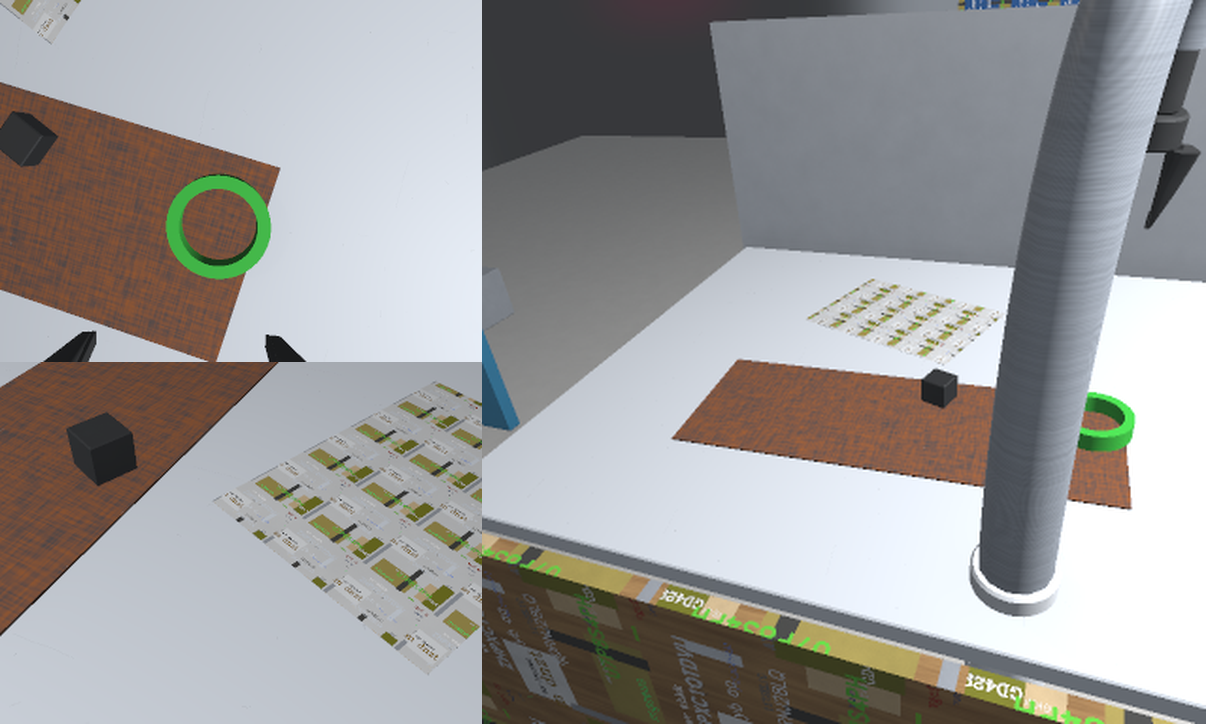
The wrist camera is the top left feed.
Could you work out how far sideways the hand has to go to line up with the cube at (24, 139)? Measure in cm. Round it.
left 16
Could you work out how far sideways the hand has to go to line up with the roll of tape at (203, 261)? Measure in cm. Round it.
right 1
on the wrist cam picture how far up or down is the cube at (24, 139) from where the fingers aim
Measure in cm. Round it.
up 5
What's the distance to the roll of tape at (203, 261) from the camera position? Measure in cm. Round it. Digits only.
41
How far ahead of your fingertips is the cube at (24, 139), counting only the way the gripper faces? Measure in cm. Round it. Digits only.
26
